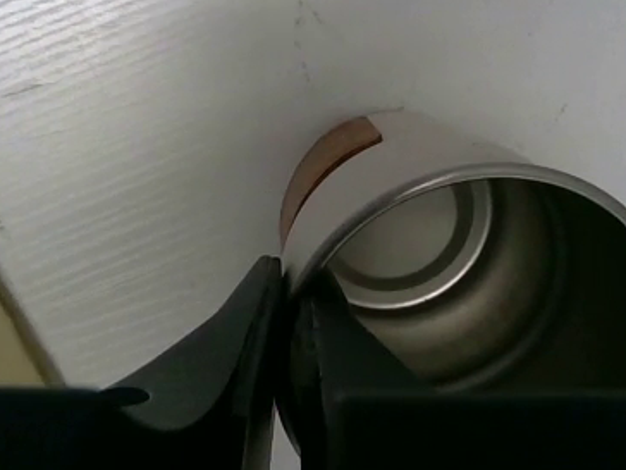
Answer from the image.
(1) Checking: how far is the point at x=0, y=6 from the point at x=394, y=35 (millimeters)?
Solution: 113 millimeters
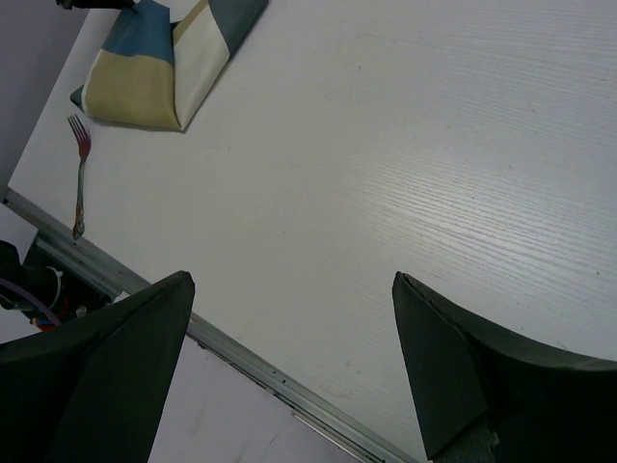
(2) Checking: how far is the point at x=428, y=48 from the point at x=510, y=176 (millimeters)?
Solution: 164 millimeters
